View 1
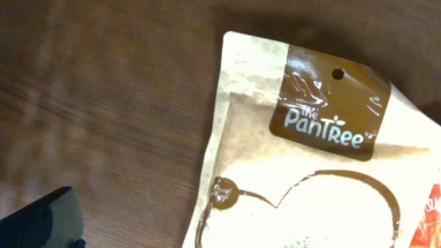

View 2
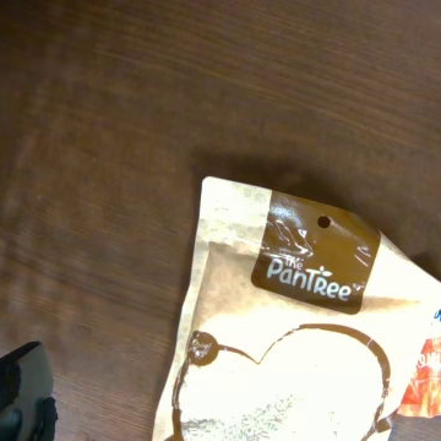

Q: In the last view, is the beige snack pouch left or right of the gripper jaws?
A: Right.
